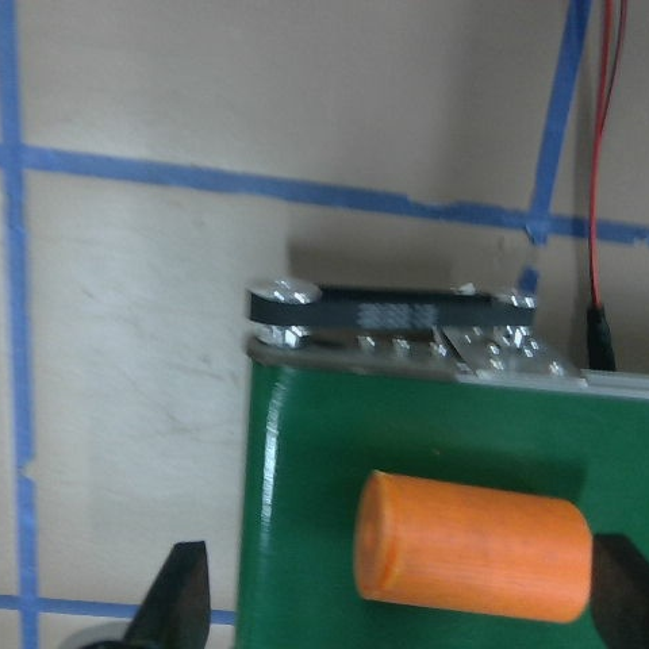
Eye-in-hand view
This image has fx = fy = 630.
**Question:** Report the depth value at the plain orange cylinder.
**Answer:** around 244 millimeters

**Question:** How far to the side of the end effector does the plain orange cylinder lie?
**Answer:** right 29 millimeters

